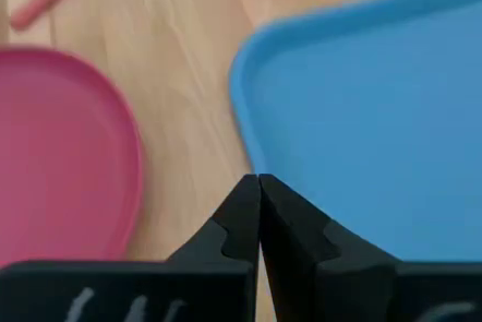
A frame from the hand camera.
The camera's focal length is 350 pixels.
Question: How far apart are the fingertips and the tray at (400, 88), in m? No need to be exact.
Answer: 0.24 m

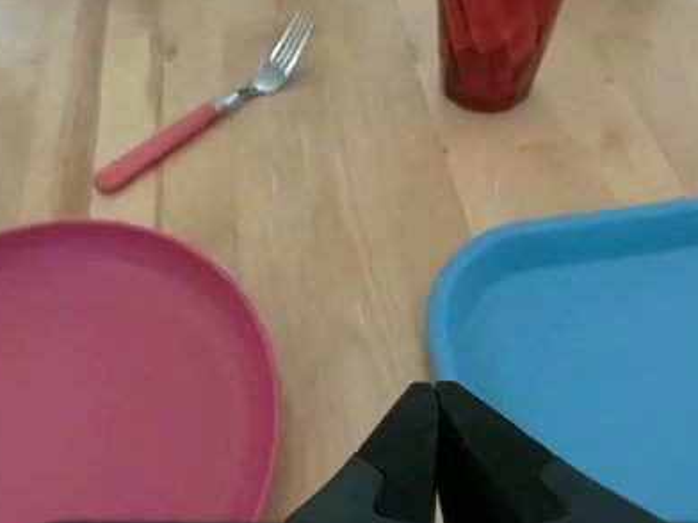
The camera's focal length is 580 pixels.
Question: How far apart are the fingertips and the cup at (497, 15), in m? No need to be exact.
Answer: 0.30 m

